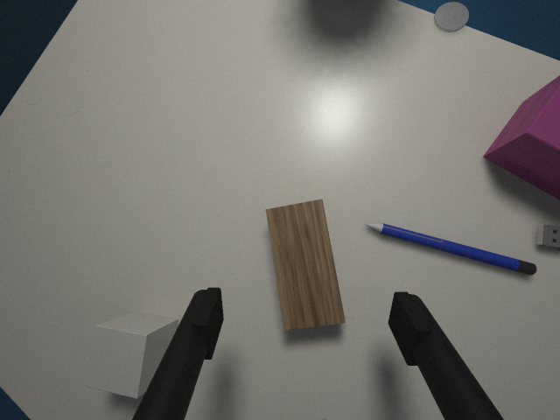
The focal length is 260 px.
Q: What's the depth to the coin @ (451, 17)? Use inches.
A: around 7.2 inches
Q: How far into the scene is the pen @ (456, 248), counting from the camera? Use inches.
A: around 6.2 inches
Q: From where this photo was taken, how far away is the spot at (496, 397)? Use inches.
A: around 5.9 inches
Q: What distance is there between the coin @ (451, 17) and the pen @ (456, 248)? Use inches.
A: around 6.3 inches
